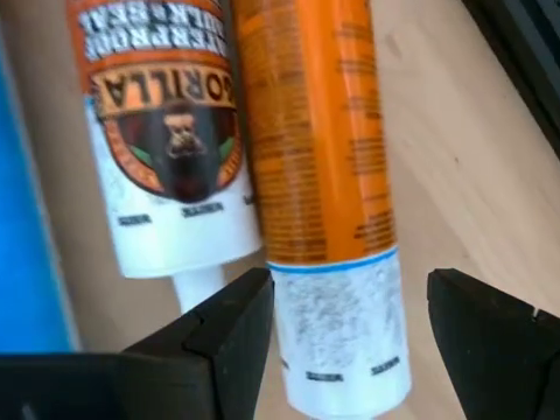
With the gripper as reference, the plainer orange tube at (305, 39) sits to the left.
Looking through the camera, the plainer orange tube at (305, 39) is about 10.7 cm away.
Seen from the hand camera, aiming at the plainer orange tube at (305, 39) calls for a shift up.
